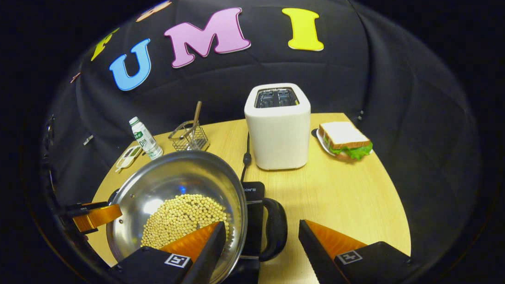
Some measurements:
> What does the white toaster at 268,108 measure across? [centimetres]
approx. 11.6 cm
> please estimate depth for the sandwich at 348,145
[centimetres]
approx. 30.1 cm
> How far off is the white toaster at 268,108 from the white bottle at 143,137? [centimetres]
approx. 46.1 cm
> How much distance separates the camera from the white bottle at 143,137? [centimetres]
approx. 40.2 cm
